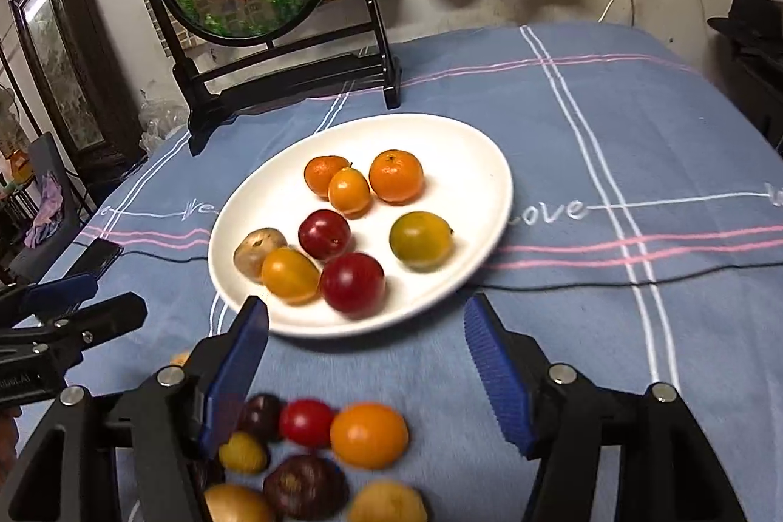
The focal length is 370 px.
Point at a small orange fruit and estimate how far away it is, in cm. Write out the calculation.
Pixel: (396, 175)
Edge pixels: (368, 176), (423, 176)
Apparent size = 423 - 368 = 55 px
True size ~ 4.5 cm
Distance = focal length * true size / apparent size = 370 * 4.5 / 55 = 30.3 cm
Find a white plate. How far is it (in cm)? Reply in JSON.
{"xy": [466, 173], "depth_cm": 30.7}
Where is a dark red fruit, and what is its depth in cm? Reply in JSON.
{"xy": [305, 419], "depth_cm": 17.3}
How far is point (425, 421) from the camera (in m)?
0.175
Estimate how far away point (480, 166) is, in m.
0.296
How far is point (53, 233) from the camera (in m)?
1.456
